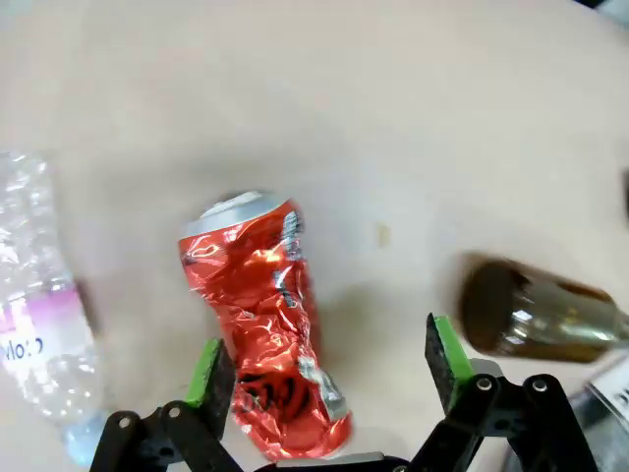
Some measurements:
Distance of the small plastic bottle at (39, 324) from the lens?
4.9 inches
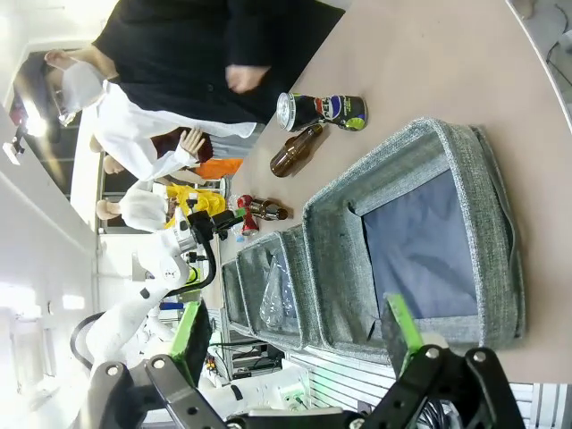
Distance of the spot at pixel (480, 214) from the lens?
9.0 inches
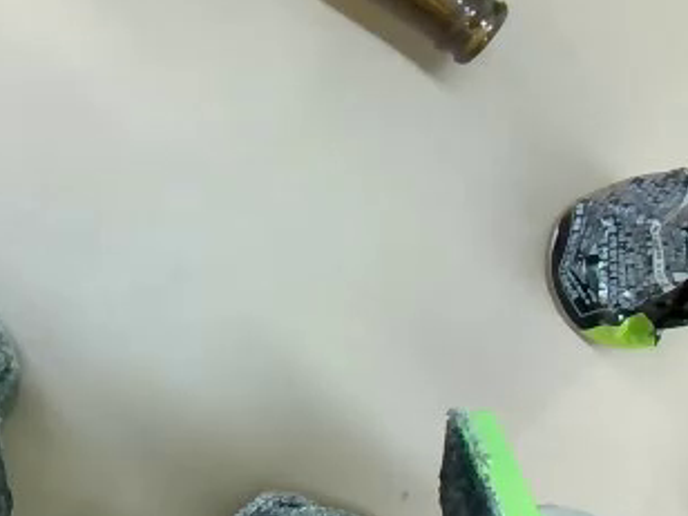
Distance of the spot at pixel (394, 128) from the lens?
11.0 inches
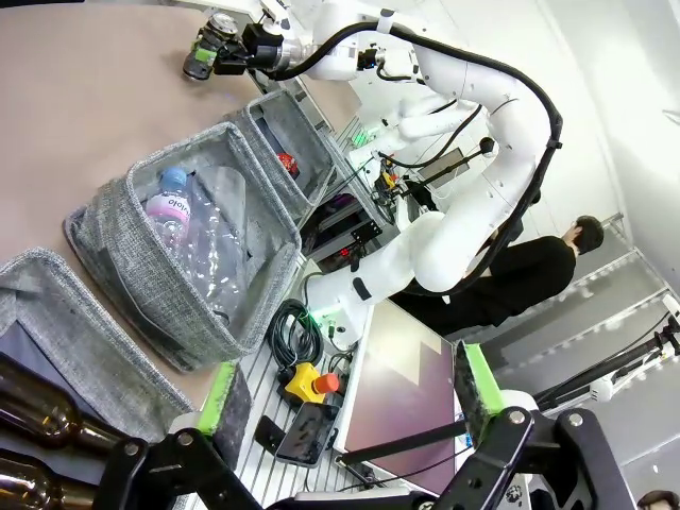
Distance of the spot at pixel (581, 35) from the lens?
94.1 inches
